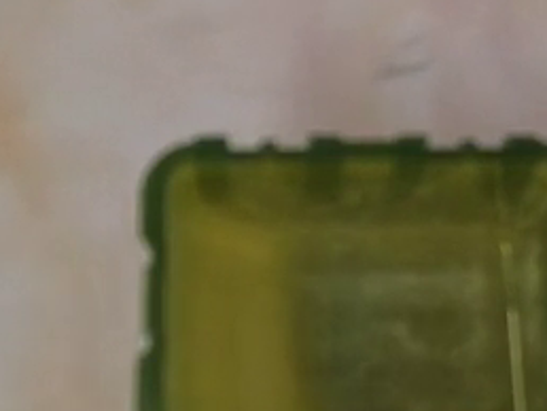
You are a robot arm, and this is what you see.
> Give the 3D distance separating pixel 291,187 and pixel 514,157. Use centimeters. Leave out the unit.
2.0
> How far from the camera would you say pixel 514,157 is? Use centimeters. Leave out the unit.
9.6
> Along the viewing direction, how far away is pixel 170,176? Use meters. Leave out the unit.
0.094
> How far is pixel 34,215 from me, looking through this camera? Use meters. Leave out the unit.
0.124
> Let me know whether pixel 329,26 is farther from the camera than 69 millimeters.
Yes.
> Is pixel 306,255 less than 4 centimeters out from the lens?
No.
